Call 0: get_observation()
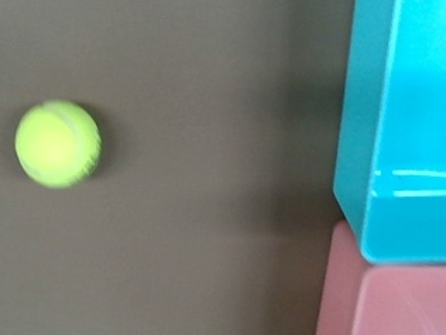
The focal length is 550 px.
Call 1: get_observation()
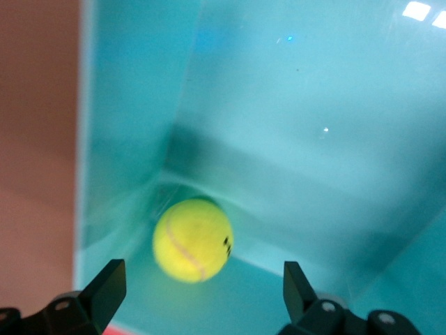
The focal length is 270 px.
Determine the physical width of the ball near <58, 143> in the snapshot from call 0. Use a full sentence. In reality, the ball near <58, 143> in the snapshot from call 0 is 2.6 inches wide.
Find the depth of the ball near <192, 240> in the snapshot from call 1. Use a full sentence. The camera's distance to the ball near <192, 240> in the snapshot from call 1 comes out to 8.0 inches.
